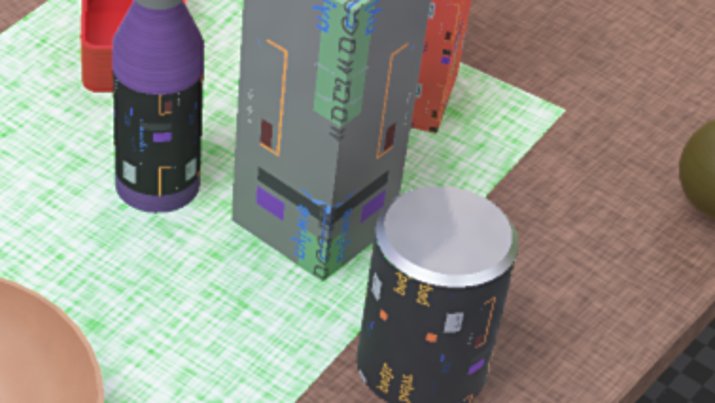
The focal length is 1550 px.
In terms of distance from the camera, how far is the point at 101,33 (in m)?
1.073

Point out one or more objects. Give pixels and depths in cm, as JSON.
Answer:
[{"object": "can", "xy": [435, 297], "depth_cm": 78.9}, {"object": "bottle", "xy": [157, 93], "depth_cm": 88.7}, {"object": "box", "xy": [326, 82], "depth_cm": 82.8}]

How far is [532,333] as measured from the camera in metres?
0.909

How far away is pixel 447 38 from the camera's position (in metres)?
0.978

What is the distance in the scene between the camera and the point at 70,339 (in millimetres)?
809

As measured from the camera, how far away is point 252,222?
93.8cm

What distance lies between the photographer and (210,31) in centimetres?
109.0
